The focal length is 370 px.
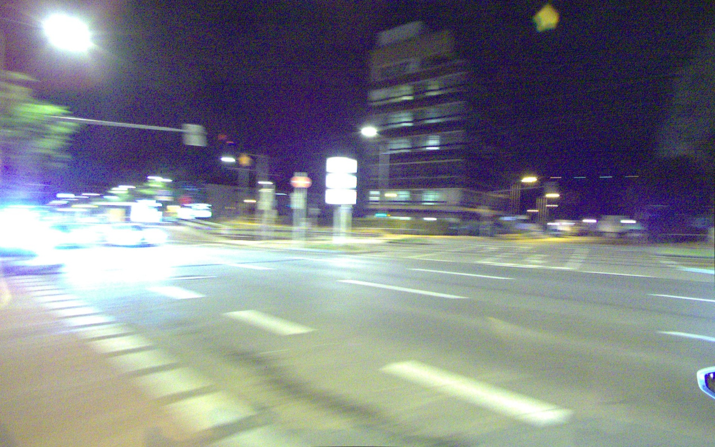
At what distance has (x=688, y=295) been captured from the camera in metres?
7.18

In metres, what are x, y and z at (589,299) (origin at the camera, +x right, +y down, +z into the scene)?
(4.27, 1.30, 6.83)

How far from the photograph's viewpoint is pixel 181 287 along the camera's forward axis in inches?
288

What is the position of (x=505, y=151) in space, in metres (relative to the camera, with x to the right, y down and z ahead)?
(26.96, -13.31, 68.24)

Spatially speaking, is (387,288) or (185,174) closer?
(387,288)

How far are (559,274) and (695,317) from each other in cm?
416

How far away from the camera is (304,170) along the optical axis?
68.4ft

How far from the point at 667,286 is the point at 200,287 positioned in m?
10.1

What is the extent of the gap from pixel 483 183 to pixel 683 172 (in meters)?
24.5

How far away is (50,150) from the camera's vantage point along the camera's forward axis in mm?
23706

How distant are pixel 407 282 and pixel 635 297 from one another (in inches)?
175

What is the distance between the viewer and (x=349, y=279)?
28.1 ft

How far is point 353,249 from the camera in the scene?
17.8 m

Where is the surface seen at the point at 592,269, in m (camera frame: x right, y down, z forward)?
(6.74, 1.22, 10.64)

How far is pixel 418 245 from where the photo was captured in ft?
70.5

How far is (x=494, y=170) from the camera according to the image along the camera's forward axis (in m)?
63.6

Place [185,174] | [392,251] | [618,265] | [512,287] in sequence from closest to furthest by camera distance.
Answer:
[512,287] → [618,265] → [392,251] → [185,174]

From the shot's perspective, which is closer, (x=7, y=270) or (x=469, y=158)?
(x=7, y=270)

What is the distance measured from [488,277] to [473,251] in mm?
8306

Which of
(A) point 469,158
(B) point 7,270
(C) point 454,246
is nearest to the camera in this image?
(B) point 7,270

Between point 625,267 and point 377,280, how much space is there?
8092mm

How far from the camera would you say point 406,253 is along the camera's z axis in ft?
51.2
